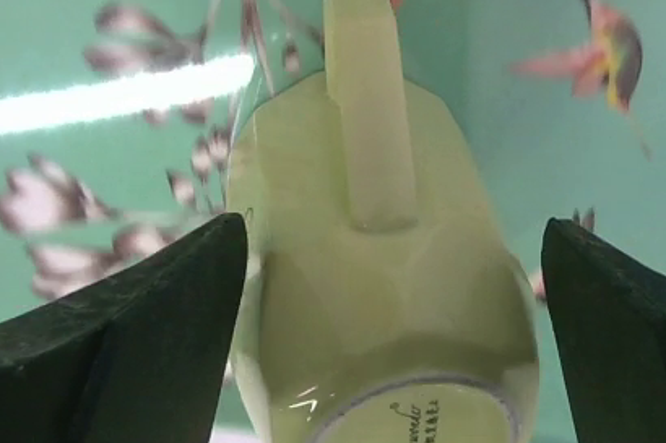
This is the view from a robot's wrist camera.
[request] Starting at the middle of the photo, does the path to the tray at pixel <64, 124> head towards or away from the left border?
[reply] Towards.
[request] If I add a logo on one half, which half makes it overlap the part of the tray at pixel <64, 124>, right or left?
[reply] Left.
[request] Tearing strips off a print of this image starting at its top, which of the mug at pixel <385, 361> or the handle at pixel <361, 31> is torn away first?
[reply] The handle.
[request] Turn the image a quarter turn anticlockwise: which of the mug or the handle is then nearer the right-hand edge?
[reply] The mug.
